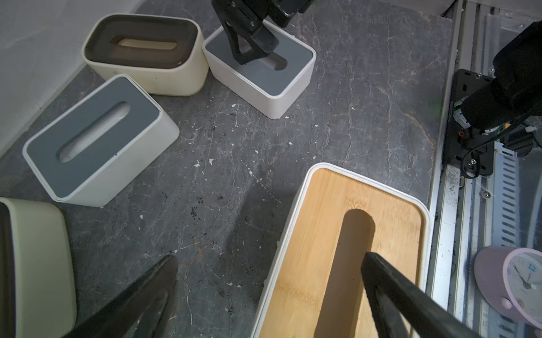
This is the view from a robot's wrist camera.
> Calculate the tool-frame translation, excluding approach, that aligns the gripper with the lid seen at (145, 41).
Options: right by 22 cm; up by 11 cm | right by 22 cm; down by 11 cm | left by 22 cm; up by 11 cm | left by 22 cm; down by 11 cm
left by 22 cm; up by 11 cm
> Would a 62 cm advance of the TCP along its approach vector fall short of the lid seen at (145, 41)?
Options: Yes | No
No
